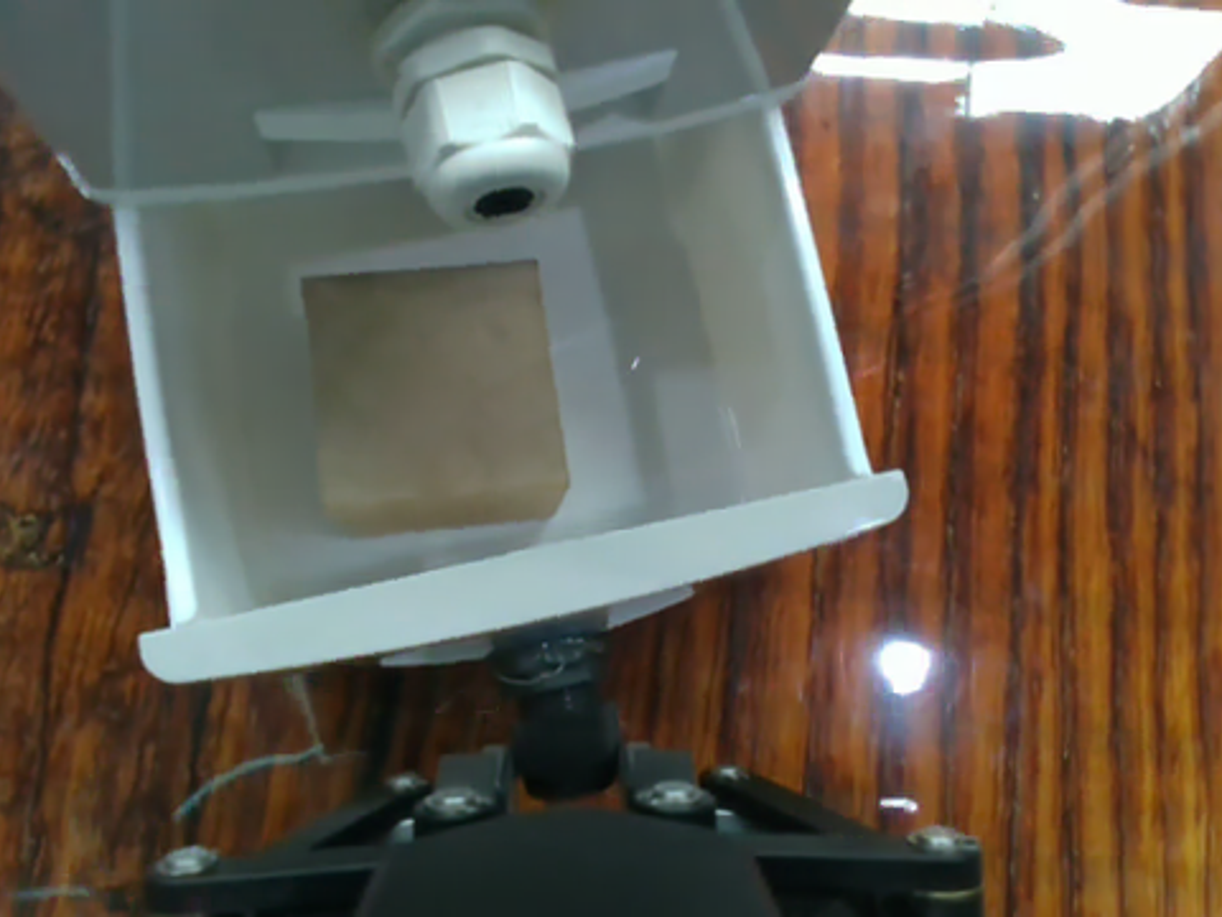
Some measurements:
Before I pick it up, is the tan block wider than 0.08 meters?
No.

